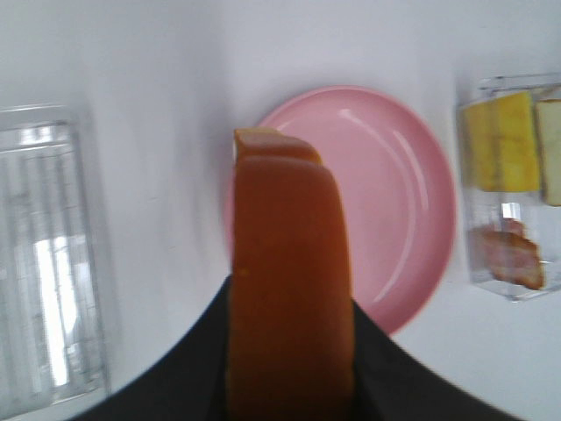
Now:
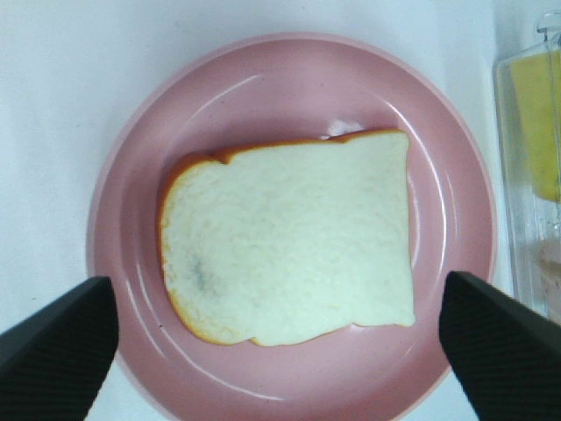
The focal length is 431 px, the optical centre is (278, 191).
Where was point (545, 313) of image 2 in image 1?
[489, 271]
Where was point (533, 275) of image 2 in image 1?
[481, 246]
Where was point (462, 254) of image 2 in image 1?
[437, 226]
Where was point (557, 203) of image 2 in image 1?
[493, 192]
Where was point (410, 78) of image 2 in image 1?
[408, 112]
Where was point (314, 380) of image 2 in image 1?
hidden
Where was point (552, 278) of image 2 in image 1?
[493, 244]
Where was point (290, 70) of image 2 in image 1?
[336, 104]
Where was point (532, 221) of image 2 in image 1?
[479, 209]
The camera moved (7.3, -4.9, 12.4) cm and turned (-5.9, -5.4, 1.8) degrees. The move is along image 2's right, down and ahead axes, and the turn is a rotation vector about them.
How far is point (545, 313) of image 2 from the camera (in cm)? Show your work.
In image 1: (489, 271)
Lens distortion: small
Corrected for the turn = (489, 271) rotated by (5.9, 5.4, -1.8) degrees = (541, 221)
Shift in y = 221 - 313 = -92 px
Pixels from centre = 221 - 191 = 30 px
Depth = (focal length * move down - pixels from centre * move ahead) / shift = (431 * (-4.9) - 30 * 12.4) / (-92) = (-2111.9 - 372) / (-92) = -2483.9 / (-92) = 27.0 cm
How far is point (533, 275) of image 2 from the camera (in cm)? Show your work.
In image 1: (481, 246)
Lens distortion: small
Corrected for the turn = (481, 246) rotated by (5.9, 5.4, -1.8) degrees = (532, 196)
Shift in y = 196 - 275 = -79 px
Pixels from centre = 196 - 191 = 5 px
Depth = (focal length * move down - pixels from centre * move ahead) / shift = (431 * (-4.9) - 5 * 12.4) / (-79) = (-2111.9 - 62) / (-79) = -2173.9 / (-79) = 27.5 cm
